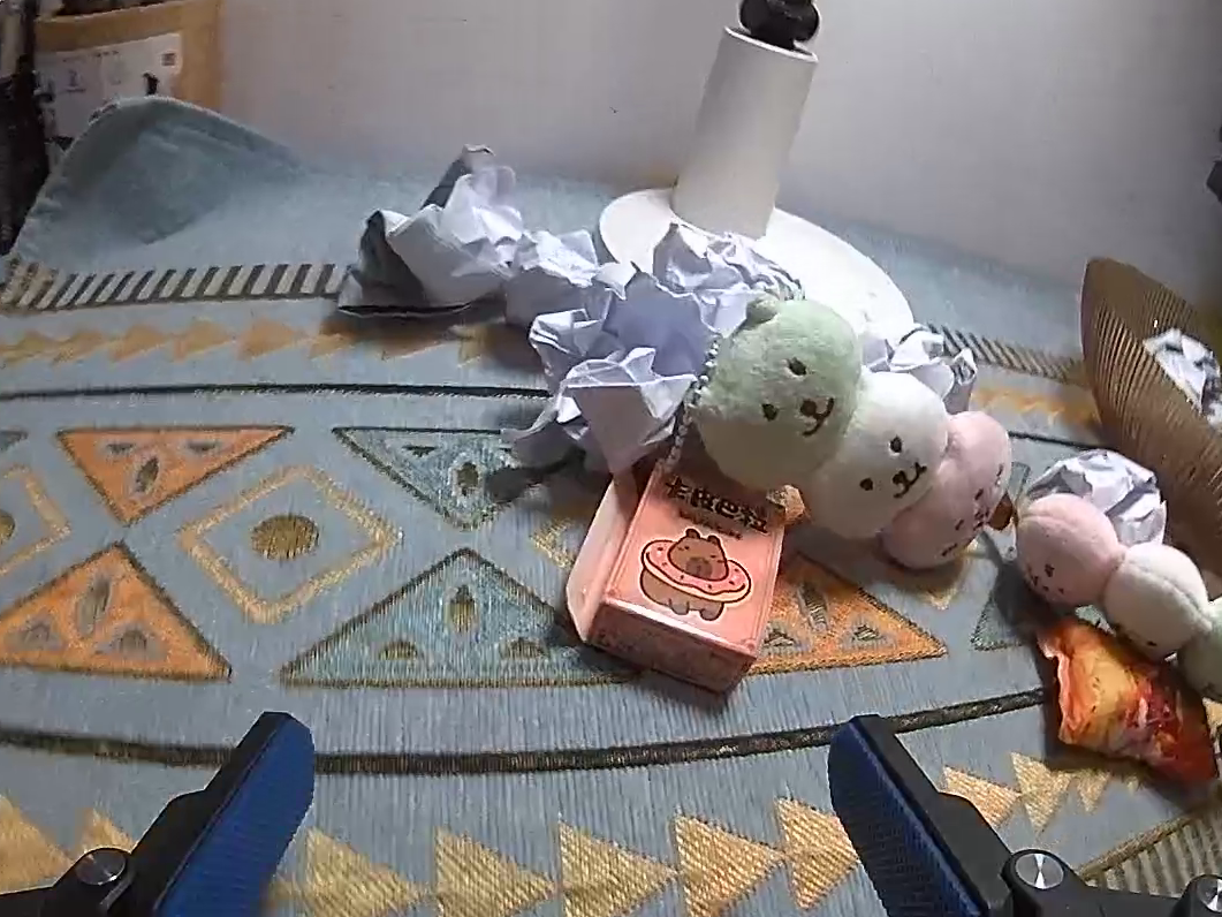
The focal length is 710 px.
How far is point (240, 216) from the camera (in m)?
0.299
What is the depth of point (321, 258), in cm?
28.4
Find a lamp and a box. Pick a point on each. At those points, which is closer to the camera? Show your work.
Lamp: at (760, 76), depth ≈ 26.0 cm
Box: at (672, 585), depth ≈ 16.8 cm
Depths: 16.8 < 26.0
Answer: box
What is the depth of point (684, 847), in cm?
14.5
